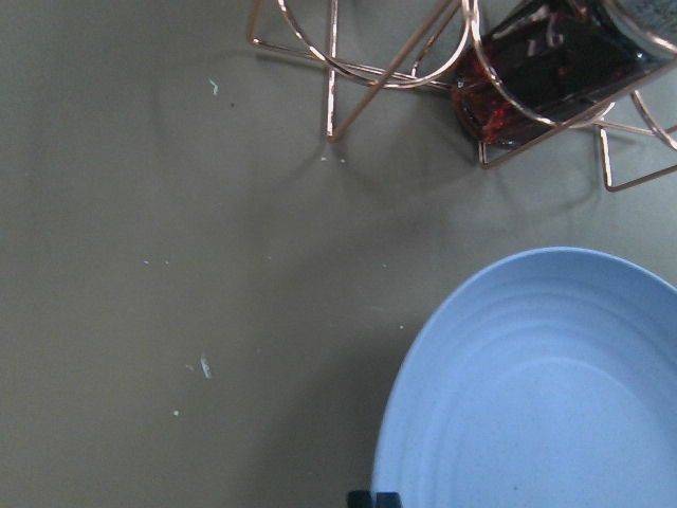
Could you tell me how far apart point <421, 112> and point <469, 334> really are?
Best guess: 12.7 centimetres.
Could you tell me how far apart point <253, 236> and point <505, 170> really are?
Best guess: 14.9 centimetres.
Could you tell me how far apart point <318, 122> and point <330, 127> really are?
Best guess: 0.6 centimetres.
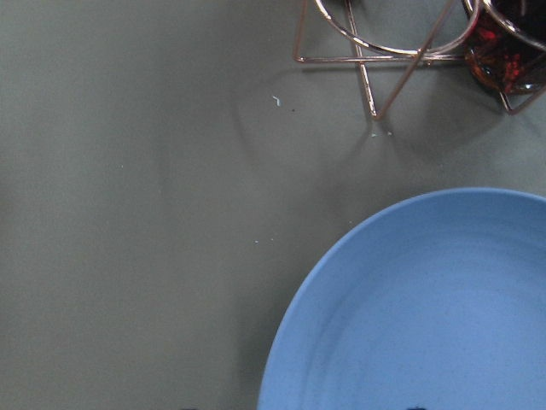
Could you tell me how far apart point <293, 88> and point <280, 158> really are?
Best guess: 4.9 centimetres.
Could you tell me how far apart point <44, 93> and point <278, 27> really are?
Best guess: 14.7 centimetres.
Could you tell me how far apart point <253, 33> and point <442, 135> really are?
Best guess: 13.4 centimetres.
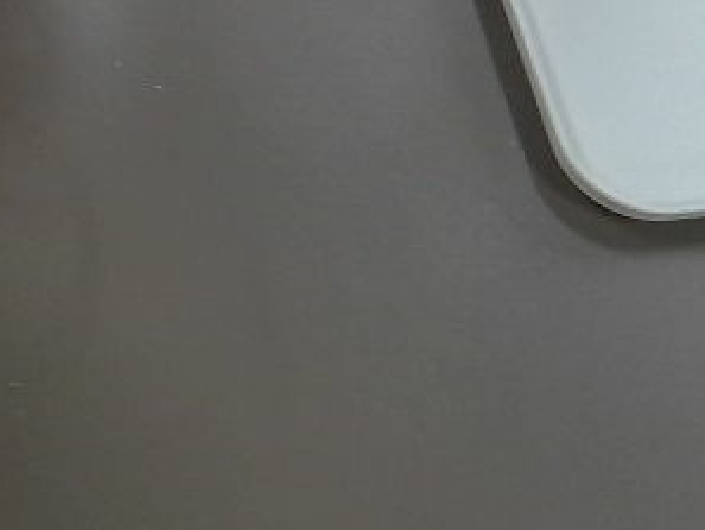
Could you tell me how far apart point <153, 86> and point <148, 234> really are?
Best guess: 6.1 centimetres.
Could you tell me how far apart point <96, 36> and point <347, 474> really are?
Best guess: 18.5 centimetres.
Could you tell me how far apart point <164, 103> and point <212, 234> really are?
Best guess: 5.6 centimetres.
